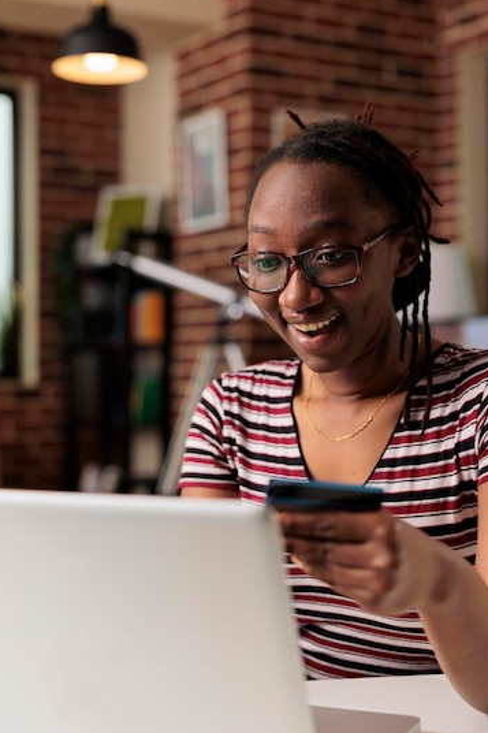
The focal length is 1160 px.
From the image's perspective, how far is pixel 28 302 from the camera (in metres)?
5.97

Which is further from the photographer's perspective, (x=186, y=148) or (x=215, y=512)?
(x=186, y=148)

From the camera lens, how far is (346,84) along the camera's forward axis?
493cm

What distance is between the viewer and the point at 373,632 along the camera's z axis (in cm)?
136

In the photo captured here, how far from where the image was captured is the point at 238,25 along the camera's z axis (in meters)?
4.74

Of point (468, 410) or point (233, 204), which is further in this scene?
point (233, 204)

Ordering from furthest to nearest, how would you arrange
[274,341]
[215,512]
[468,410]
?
1. [274,341]
2. [468,410]
3. [215,512]

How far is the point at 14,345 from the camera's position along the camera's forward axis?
19.5 ft

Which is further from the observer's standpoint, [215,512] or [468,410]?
[468,410]

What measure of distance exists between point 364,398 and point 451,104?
3830mm

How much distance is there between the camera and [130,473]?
17.5 feet

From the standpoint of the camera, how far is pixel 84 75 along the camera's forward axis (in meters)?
3.90

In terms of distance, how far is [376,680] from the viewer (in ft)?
3.98

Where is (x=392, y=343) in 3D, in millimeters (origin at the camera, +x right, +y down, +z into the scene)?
(187, -28, 1466)

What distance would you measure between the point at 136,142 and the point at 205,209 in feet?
3.91

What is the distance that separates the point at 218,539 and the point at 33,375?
210 inches

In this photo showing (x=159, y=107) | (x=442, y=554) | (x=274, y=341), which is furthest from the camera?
(x=159, y=107)

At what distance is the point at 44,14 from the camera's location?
4713mm

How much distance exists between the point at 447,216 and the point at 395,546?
14.2 ft

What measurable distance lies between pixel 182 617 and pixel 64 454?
17.1 ft

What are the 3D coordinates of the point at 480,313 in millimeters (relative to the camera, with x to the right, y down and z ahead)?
(1015, -226, 4998)

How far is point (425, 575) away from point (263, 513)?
0.24 meters

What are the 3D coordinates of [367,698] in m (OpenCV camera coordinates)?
(0.12, 0.32, 1.14)
